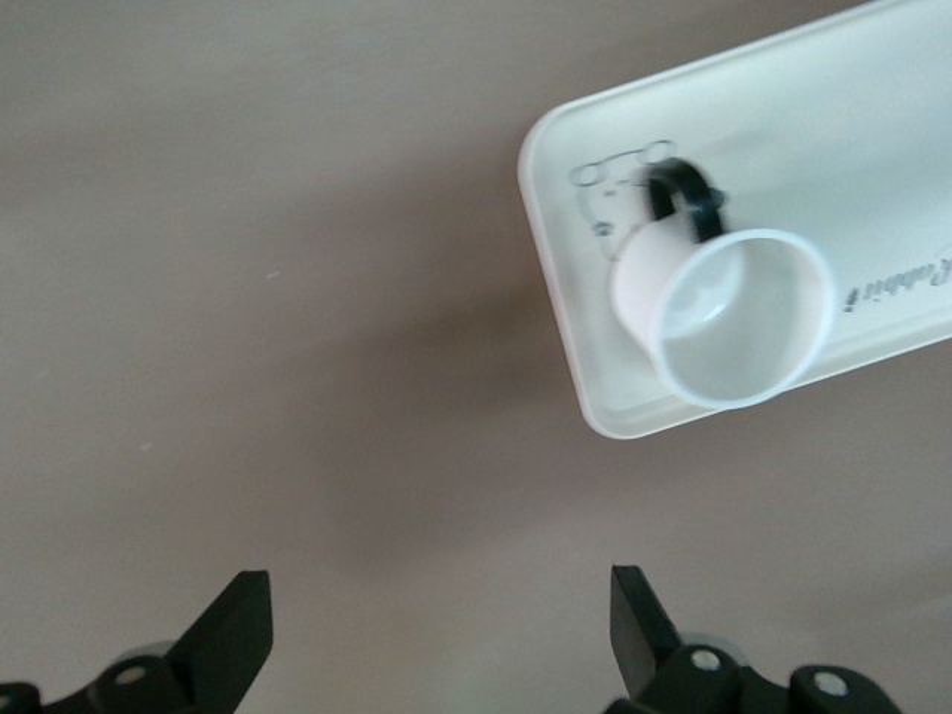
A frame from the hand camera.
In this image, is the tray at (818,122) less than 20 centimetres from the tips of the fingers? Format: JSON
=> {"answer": false}
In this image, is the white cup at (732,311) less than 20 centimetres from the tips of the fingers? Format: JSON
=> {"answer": false}
